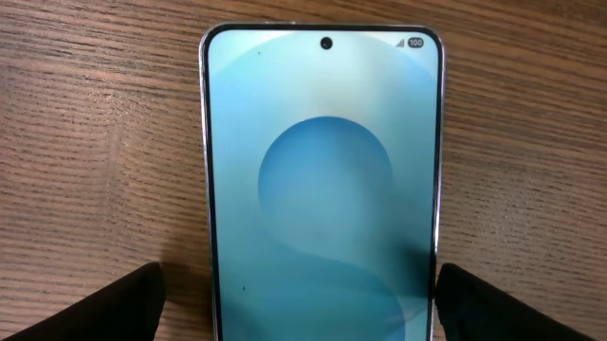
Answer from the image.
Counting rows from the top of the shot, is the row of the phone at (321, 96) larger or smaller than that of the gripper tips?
Smaller.
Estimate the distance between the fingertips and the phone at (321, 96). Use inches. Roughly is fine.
2 inches.
